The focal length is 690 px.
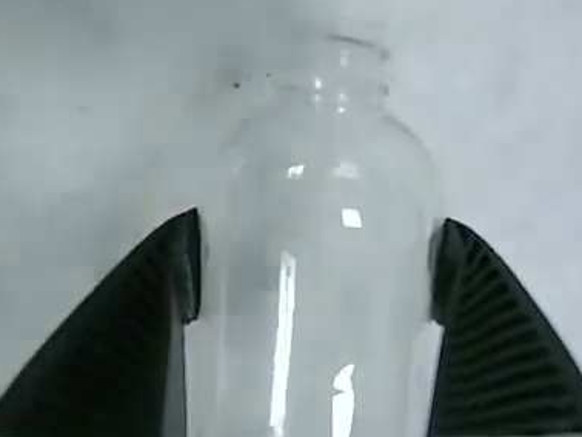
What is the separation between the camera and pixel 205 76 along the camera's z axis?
161mm

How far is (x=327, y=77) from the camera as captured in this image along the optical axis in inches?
6.09

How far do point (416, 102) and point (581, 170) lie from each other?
4.4 centimetres

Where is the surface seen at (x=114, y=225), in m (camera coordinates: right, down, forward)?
(-0.044, 0.002, 0.179)

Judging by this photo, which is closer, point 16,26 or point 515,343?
point 515,343

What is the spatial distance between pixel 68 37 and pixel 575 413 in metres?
0.13

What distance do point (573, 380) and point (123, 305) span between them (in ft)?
0.22

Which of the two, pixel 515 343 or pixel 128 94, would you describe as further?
pixel 128 94

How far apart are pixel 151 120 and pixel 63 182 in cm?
2.8

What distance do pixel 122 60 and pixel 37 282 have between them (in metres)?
0.07

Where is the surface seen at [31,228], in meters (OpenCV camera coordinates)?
(-0.066, 0.002, 0.181)

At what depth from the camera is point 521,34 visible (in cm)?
15.2

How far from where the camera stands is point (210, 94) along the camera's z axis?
162 mm

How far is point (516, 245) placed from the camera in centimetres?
17.5

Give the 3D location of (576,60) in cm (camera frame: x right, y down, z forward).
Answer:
(6.5, -3.6, 15.3)

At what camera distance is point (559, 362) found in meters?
0.10

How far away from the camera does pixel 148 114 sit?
0.17 metres

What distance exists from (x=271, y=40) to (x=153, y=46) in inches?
1.08

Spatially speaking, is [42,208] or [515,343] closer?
[515,343]

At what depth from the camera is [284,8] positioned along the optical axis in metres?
0.15

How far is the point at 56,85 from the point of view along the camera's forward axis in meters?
0.16
